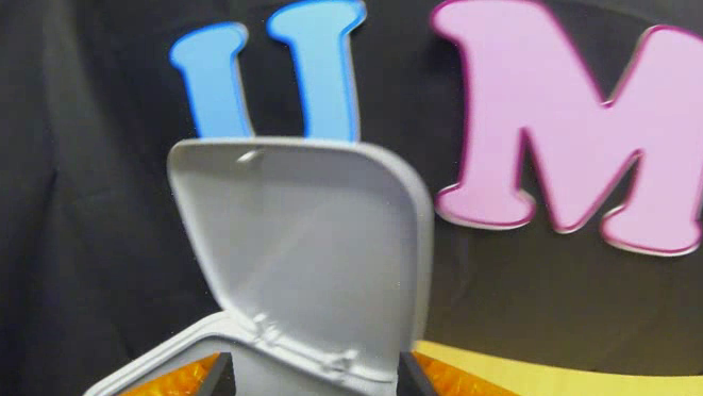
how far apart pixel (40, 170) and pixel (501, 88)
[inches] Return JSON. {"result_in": 31.6}
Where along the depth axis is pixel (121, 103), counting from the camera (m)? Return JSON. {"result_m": 0.468}
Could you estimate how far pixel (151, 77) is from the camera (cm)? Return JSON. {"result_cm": 45.6}
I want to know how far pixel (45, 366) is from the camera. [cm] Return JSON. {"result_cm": 61.3}
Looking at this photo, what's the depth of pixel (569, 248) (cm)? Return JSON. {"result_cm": 36.4}
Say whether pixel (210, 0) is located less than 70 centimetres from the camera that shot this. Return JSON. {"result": true}
